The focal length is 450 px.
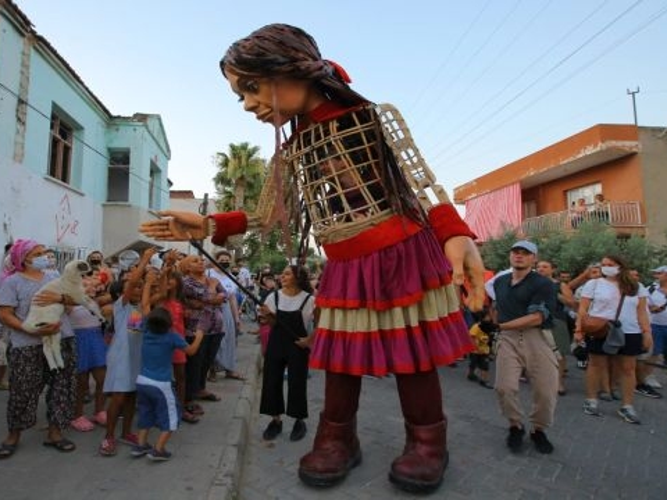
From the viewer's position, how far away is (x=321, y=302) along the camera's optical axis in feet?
8.25

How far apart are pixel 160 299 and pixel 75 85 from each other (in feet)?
28.5

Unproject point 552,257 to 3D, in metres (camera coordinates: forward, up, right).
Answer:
(12.04, -0.19, 5.46)

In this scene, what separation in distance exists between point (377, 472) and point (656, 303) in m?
5.58

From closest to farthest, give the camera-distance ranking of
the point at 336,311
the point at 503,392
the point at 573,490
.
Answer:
the point at 336,311 < the point at 573,490 < the point at 503,392

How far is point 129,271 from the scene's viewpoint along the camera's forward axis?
12.1 ft

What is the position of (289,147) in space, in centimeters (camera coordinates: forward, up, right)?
(265, 60, -26)

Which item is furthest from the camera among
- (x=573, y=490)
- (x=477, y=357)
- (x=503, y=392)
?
(x=477, y=357)

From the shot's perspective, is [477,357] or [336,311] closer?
[336,311]

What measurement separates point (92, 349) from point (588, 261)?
35.5ft

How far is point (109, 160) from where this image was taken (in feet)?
39.8

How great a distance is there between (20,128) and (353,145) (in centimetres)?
762

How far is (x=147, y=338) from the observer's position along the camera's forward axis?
315 centimetres

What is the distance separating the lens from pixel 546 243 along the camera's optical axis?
1246 centimetres

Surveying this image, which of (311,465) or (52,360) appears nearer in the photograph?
(311,465)

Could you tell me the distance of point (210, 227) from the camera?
2.67m

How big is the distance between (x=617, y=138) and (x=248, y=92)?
1537 cm

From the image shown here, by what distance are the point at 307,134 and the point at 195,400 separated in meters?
3.28

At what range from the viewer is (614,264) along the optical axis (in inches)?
208

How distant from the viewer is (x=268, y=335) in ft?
14.0

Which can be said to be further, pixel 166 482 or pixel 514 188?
pixel 514 188

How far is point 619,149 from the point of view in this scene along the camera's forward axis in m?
14.5

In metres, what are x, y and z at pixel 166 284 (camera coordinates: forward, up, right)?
(3.60, -0.28, -1.38)
